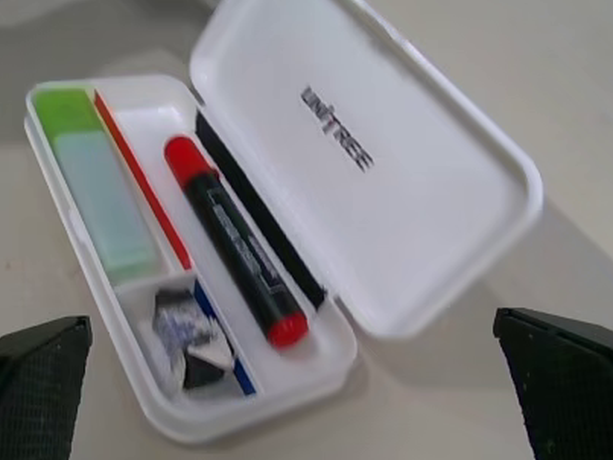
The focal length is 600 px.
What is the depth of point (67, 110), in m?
0.282
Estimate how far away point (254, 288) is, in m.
0.240
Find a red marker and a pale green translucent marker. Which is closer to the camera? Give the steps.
Red marker: at (274, 306), depth: about 23.3 cm
Pale green translucent marker: at (81, 145), depth: about 27.2 cm
Comparison: 23.3 < 27.2
Answer: red marker
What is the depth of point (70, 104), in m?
0.285
